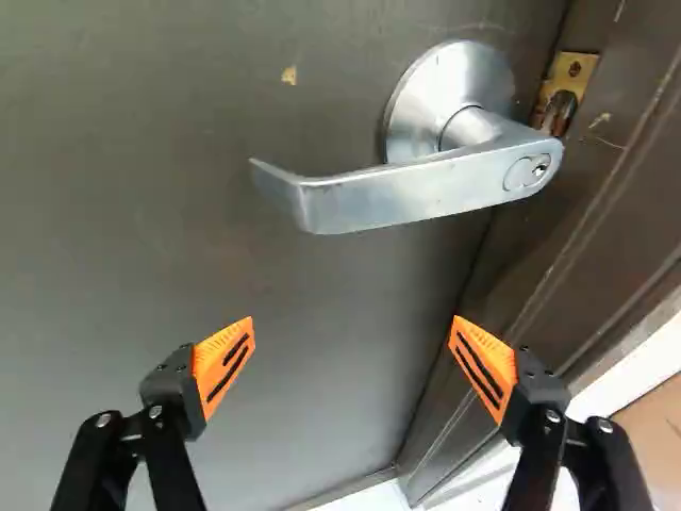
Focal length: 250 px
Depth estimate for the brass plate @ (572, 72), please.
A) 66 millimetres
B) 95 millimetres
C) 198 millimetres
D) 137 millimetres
D
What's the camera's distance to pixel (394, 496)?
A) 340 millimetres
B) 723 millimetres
B
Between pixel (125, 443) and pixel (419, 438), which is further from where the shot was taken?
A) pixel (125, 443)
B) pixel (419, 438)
B
